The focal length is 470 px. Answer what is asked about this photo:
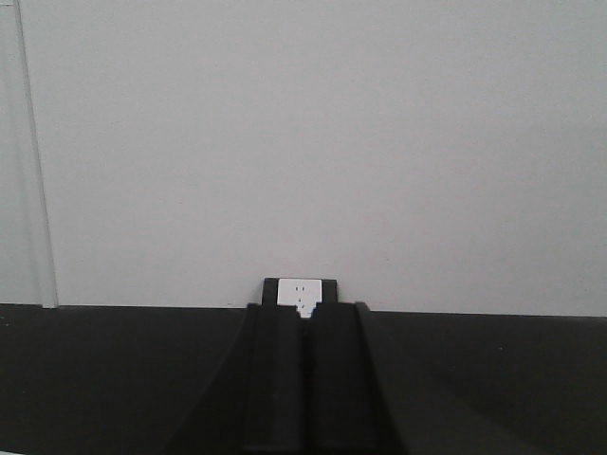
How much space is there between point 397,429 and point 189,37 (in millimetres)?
856

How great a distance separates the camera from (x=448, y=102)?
0.844 meters

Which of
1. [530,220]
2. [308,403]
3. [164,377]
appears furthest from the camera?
[530,220]

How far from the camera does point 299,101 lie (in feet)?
2.782

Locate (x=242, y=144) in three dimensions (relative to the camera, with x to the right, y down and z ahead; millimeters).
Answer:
(-112, -127, 870)

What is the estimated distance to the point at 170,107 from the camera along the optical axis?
855 millimetres

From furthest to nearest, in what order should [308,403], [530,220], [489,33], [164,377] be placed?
[530,220] > [489,33] > [164,377] > [308,403]

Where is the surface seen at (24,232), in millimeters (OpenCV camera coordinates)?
(-541, 38, 917)

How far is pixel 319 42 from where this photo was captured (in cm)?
82.2

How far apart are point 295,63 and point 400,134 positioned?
0.750ft

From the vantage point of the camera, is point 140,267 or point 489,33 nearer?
point 489,33

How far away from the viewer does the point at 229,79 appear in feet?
2.758

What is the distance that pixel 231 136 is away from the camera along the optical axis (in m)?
0.866

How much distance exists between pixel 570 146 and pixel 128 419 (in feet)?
2.809

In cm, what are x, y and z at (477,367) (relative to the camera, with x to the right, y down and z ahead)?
(28.4, 25.2, 76.7)

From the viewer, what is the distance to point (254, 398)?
3.29 inches

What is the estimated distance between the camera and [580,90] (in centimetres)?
83.5

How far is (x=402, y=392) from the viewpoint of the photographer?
0.078 meters

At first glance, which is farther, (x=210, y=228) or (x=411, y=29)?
(x=210, y=228)

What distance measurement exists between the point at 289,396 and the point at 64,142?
0.918 meters

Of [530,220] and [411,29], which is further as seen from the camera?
[530,220]

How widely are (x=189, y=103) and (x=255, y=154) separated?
149 mm

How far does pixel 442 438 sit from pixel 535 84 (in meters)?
0.901
